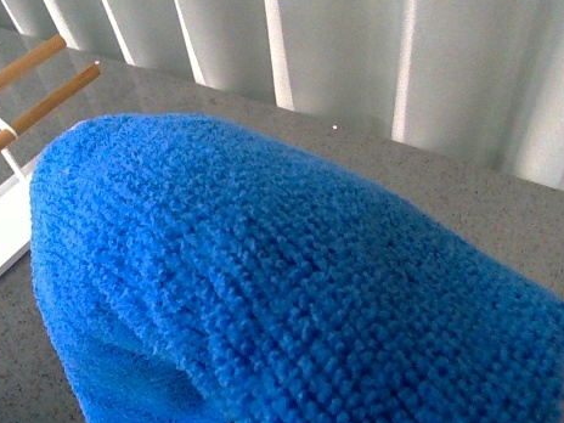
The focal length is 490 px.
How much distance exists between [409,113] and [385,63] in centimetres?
6.2

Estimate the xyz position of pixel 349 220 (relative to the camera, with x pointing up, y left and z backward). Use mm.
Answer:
(-2, -11, -78)

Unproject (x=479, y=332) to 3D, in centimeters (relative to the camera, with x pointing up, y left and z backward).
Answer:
(-1.7, -2.8, -6.8)

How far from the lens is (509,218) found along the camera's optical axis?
19.11 inches

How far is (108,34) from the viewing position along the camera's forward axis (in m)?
0.794

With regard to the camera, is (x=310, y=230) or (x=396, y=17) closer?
(x=310, y=230)

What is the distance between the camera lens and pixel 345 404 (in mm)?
60

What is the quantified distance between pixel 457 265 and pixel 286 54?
1.822 feet

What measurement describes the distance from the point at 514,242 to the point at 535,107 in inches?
5.15

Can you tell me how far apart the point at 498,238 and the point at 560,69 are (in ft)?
0.513

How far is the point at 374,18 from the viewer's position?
52.9 centimetres

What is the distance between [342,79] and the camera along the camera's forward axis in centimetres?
60.1

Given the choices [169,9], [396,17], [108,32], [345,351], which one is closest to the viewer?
[345,351]

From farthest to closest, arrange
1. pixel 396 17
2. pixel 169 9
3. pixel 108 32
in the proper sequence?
pixel 108 32 → pixel 169 9 → pixel 396 17

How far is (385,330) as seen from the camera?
0.065 meters

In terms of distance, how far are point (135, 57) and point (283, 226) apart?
2.559 ft

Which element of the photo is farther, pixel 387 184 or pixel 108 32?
pixel 108 32

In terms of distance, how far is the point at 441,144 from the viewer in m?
0.569

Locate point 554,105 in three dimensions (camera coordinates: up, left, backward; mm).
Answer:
(96, -246, -454)

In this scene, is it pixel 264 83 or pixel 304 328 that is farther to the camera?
pixel 264 83

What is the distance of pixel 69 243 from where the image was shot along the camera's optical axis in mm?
86

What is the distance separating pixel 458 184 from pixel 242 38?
33.8cm

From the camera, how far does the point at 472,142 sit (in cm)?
55.9
